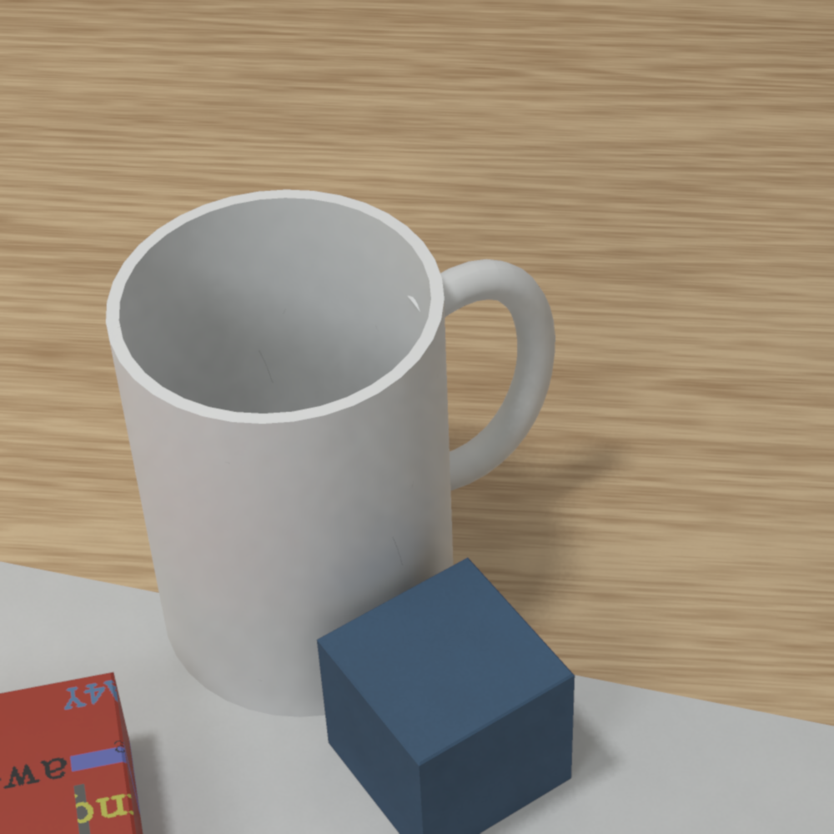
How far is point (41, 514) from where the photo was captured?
0.595m

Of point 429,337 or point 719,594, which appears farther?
point 719,594

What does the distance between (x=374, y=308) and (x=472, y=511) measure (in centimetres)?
8.3

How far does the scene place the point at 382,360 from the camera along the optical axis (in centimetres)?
54.6

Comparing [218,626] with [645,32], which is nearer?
[218,626]

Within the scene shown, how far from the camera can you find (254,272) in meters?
0.532

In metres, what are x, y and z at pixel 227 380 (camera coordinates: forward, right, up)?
(0.555, -0.050, 0.010)

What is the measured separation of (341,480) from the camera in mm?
482

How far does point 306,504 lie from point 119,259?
0.207m

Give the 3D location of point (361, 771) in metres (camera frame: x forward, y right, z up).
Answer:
(0.523, -0.014, -0.088)

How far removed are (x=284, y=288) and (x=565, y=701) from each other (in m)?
0.127

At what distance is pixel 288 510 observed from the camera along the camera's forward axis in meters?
0.486

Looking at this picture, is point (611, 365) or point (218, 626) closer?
point (218, 626)

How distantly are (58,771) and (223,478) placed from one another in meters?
0.082

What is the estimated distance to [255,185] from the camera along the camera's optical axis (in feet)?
2.263

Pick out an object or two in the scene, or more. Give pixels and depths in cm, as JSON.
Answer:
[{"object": "block", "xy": [448, 705], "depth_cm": 49.1}]

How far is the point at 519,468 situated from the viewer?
1.972 ft

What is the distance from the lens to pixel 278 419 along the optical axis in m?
0.465
